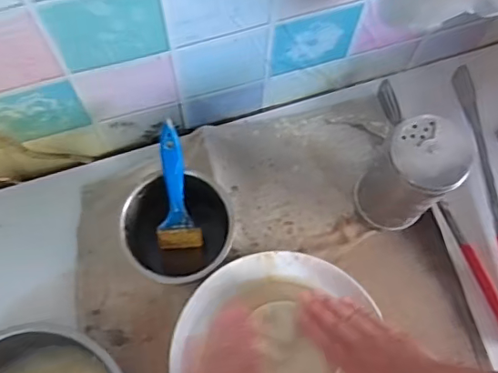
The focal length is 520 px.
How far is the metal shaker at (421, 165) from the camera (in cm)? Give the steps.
Endpoints: (357, 211), (461, 128)
Actual size ≈ 13.7 cm
Size in the image = √((461 - 357)² + (211 - 128)²) = 133 px
Depth = focal length · actual size / size in the image = 520 · 13.7 / 133 = 53.6 cm
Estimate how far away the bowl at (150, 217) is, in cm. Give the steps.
Endpoints: (119, 227), (234, 227)
Actual size ≈ 12.4 cm
Size in the image = 234 - 119 = 115 px
Depth = focal length · actual size / size in the image = 520 · 12.4 / 115 = 56.1 cm
